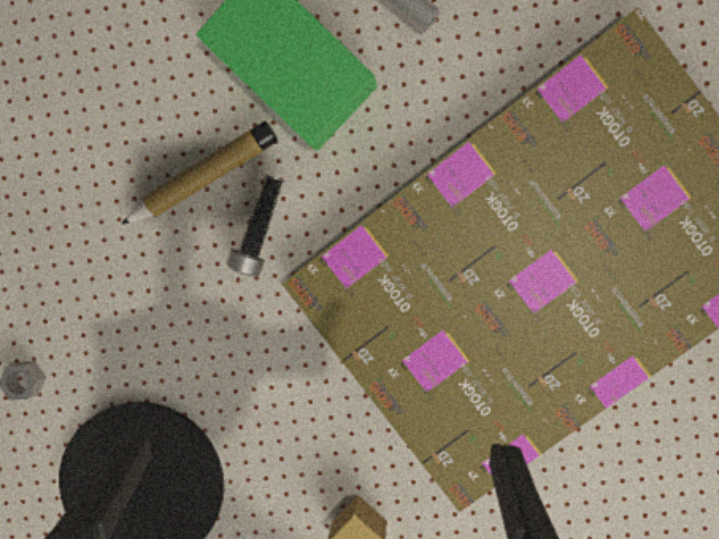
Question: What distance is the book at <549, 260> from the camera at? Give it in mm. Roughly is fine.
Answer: 294

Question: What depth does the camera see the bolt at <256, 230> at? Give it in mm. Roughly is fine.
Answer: 306

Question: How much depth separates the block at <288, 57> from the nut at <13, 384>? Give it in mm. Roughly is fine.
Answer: 50

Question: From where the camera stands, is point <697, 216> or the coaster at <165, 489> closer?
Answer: point <697, 216>

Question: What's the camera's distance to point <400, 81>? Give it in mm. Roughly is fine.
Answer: 306

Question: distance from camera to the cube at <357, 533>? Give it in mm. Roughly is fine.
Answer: 305

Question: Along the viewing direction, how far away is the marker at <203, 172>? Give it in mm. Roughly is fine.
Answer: 306

